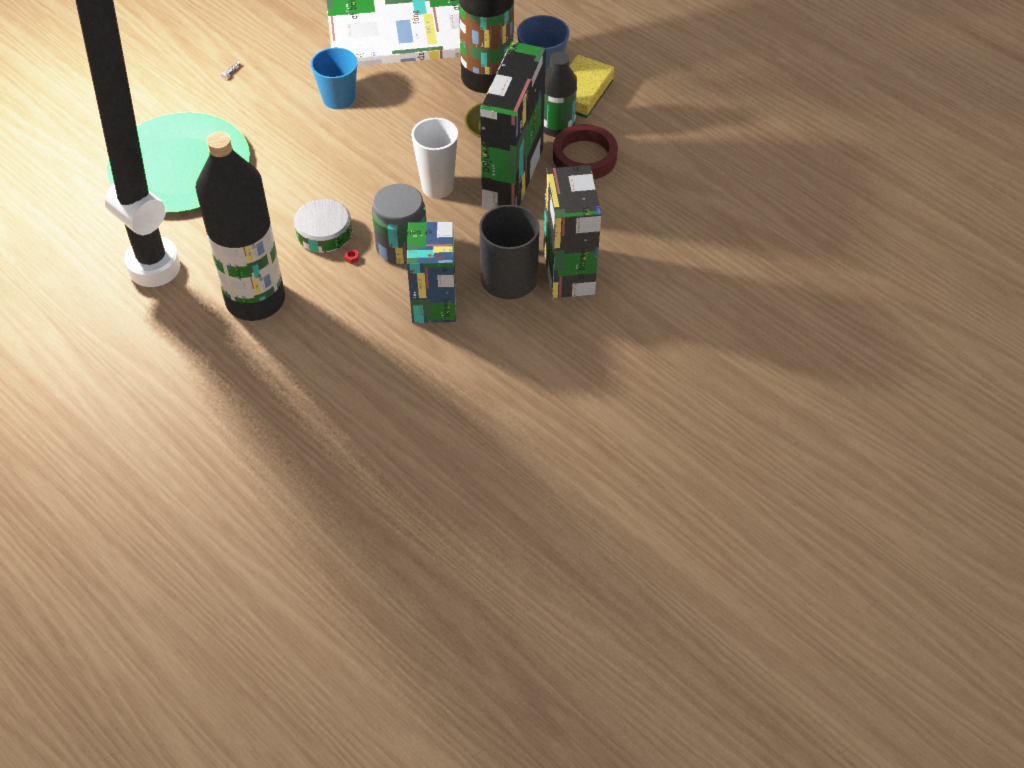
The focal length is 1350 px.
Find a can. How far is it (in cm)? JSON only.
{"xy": [323, 225], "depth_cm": 200.8}
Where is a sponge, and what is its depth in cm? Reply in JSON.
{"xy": [590, 83], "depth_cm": 220.5}
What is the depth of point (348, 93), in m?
2.19
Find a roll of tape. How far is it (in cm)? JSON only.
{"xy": [590, 136], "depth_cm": 215.9}
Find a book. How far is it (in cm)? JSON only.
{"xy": [395, 29], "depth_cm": 230.4}
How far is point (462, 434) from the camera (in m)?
1.83
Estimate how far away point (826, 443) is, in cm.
181.9
